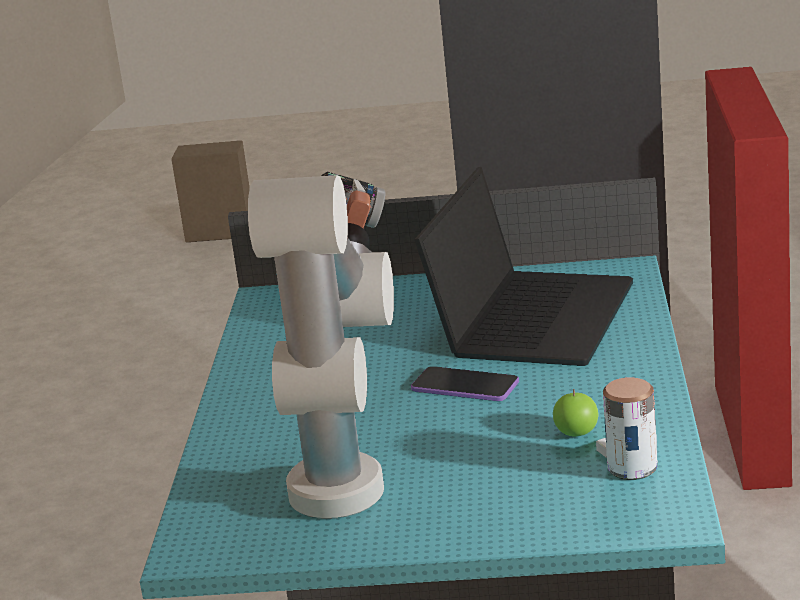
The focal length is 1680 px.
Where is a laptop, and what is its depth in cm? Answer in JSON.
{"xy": [507, 297], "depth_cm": 275.7}
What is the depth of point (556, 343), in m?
2.58
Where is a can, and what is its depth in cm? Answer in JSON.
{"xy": [630, 428], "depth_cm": 217.5}
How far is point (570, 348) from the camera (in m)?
2.56
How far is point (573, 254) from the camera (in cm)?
295.6
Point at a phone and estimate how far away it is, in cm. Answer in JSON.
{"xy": [465, 383], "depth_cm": 249.9}
